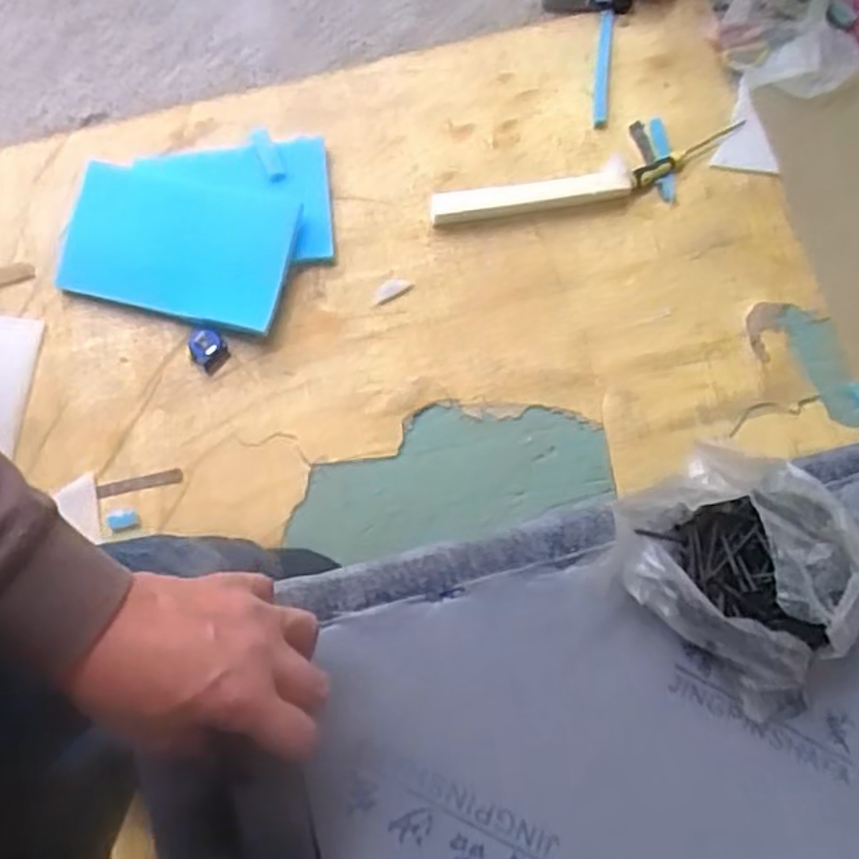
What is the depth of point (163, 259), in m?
1.387
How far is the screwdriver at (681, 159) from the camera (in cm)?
138.5
